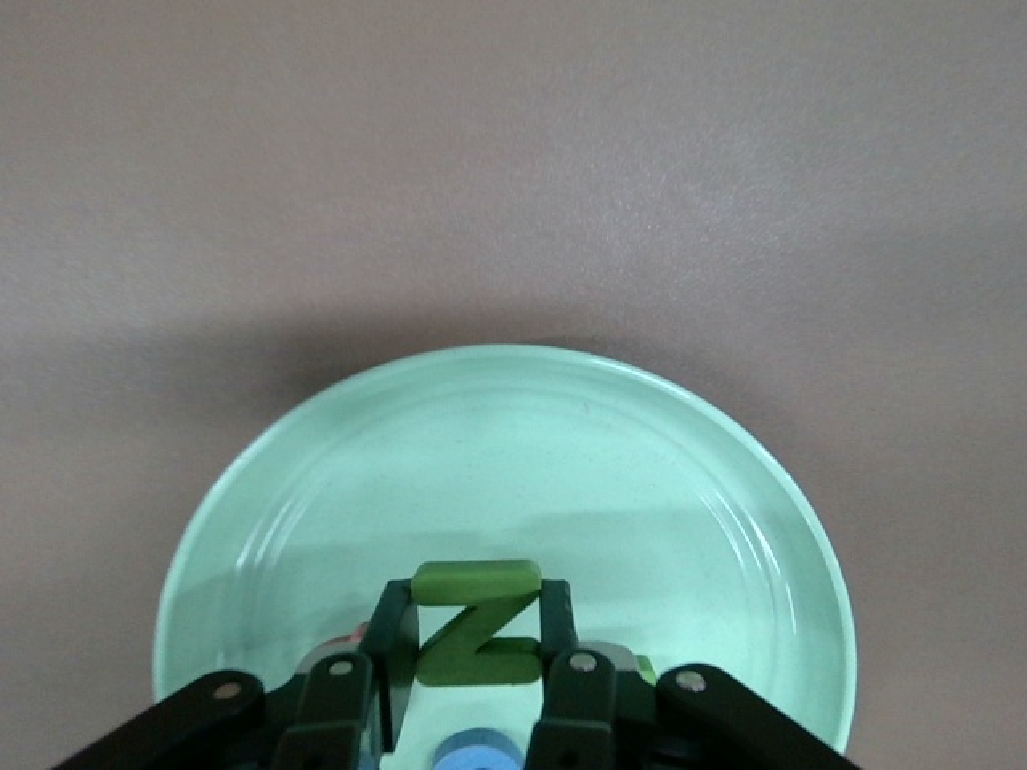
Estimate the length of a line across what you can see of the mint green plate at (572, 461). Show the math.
Real size ≈ 17.2 cm
Edges: (198, 510), (835, 558)
Size in pixels = √((835 - 198)² + (558 - 510)²) = 639 px
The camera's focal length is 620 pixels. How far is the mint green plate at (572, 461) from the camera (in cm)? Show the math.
Depth = focal length × real size / size in pixels = 620 × 17.2 / 639 = 16.7 cm
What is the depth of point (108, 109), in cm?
17.6
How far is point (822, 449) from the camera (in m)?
0.189
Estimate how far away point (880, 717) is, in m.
0.202
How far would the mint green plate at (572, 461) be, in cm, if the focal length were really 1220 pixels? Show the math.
Depth = focal length × real size / size in pixels = 1220 × 17.2 / 639 = 32.8 cm
